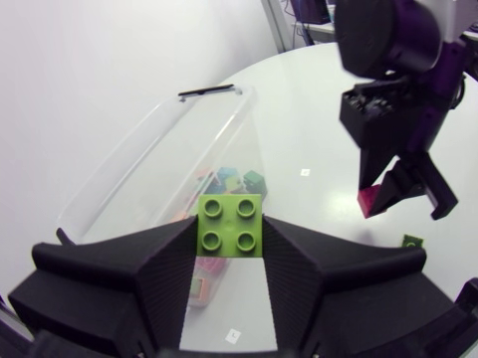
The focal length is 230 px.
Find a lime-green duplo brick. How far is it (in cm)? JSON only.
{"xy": [230, 213], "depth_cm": 10.1}
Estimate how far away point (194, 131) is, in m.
0.393
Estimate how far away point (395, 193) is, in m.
0.164
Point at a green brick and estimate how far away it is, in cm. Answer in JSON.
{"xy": [413, 240], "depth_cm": 19.6}
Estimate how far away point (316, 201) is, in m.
0.325
